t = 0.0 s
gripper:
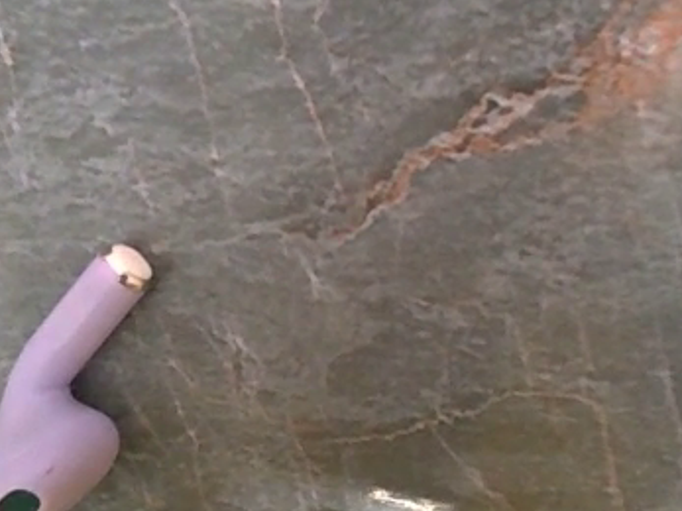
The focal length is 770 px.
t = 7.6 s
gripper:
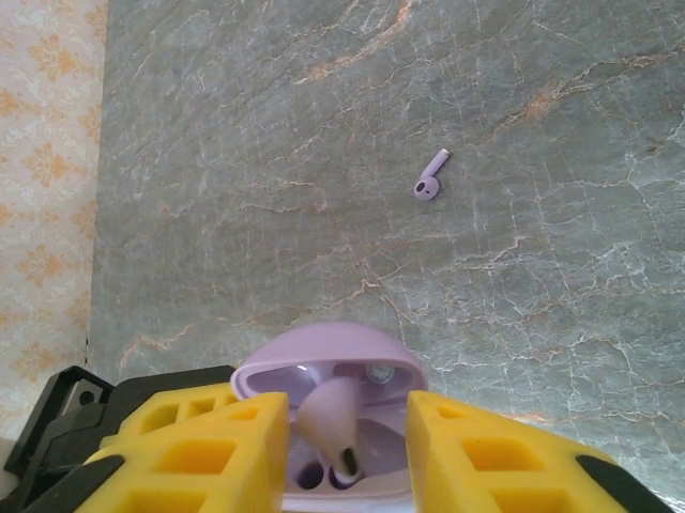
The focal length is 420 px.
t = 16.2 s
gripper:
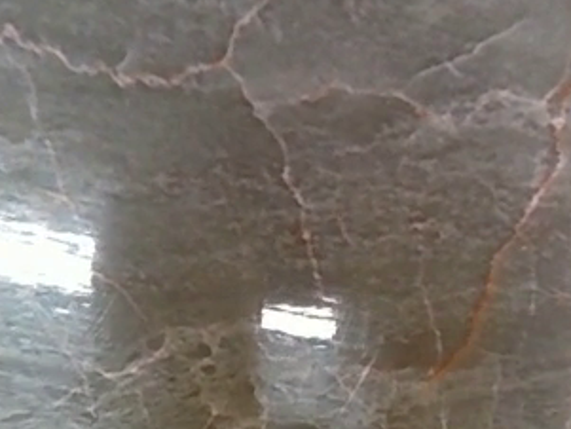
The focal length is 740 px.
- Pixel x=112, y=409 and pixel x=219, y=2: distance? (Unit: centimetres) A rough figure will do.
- Approximately 5 centimeters
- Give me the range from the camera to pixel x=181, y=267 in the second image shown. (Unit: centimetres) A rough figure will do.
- Approximately 43 centimeters
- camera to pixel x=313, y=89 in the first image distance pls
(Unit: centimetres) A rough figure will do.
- Approximately 7 centimeters
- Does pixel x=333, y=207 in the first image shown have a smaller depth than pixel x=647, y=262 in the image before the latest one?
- Yes
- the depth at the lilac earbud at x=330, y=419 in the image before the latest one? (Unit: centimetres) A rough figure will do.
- Approximately 10 centimeters
